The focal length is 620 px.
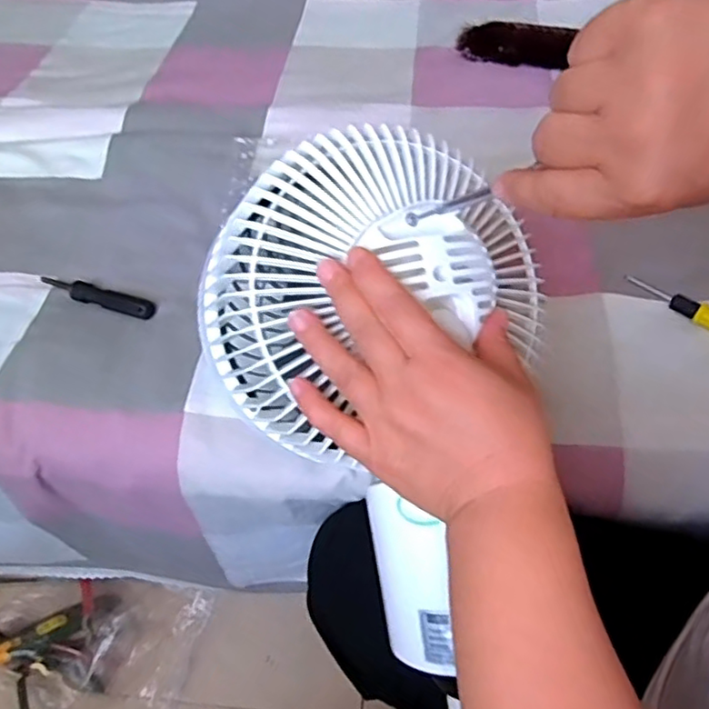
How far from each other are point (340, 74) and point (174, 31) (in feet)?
0.917

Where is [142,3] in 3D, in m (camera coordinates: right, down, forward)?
(-0.321, -0.531, 0.939)

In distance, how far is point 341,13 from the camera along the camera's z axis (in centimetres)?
86.9

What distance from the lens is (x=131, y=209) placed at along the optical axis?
635 mm

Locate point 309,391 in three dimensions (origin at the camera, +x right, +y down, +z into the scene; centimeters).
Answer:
(-2.4, 2.0, 33.5)

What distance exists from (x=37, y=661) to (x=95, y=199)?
0.537 metres

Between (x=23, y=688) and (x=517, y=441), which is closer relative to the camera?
(x=517, y=441)

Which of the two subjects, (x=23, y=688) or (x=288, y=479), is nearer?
(x=288, y=479)

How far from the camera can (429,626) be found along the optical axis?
1.119ft

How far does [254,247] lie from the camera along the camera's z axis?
0.351 m

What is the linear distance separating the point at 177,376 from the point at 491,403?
0.288m

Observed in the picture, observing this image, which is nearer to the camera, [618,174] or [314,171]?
[618,174]

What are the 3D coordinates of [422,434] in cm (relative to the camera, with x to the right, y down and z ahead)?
(3.3, 3.9, 30.1)

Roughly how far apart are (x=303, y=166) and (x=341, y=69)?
0.497 m

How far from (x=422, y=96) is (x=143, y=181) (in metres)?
0.342

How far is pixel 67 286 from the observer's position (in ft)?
1.892

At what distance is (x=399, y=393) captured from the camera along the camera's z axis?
1.012 ft

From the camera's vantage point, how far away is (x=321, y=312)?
0.345 meters

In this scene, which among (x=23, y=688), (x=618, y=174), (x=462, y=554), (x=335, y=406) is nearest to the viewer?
(x=618, y=174)

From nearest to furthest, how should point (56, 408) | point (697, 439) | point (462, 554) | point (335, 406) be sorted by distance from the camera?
point (462, 554) → point (335, 406) → point (697, 439) → point (56, 408)

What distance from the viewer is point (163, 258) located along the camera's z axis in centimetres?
58.7

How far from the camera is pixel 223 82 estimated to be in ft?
2.583

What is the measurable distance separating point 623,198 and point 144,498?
1.373 feet
